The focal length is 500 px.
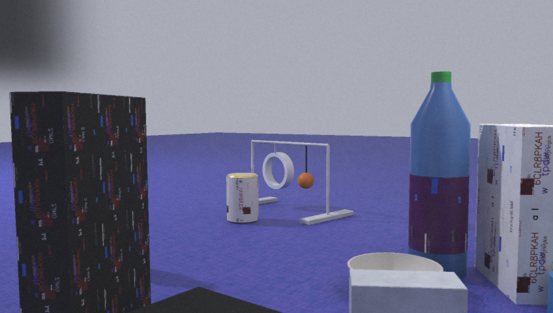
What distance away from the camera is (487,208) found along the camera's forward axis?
74.6 cm

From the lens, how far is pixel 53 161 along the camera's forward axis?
0.444 m

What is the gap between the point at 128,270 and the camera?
56.6 cm

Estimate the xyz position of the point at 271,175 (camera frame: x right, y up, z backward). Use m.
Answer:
(-0.013, -0.052, -1.338)

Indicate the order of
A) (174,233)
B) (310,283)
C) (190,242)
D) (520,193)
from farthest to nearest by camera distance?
(174,233) → (190,242) → (310,283) → (520,193)

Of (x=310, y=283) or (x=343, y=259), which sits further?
(x=343, y=259)

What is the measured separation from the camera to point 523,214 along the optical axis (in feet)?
2.078

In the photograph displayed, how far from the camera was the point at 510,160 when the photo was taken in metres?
0.660

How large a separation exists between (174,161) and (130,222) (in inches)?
84.07

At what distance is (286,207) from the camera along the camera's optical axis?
4.379ft

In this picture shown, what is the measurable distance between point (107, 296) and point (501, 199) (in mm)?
528

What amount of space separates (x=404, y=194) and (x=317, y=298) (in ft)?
3.047

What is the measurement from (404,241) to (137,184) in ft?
1.892

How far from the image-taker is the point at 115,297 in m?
0.536

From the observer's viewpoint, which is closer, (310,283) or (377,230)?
(310,283)

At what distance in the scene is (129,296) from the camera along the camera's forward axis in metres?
0.570

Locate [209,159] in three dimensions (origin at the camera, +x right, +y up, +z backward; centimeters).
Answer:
(-37.5, -1.6, -277.8)
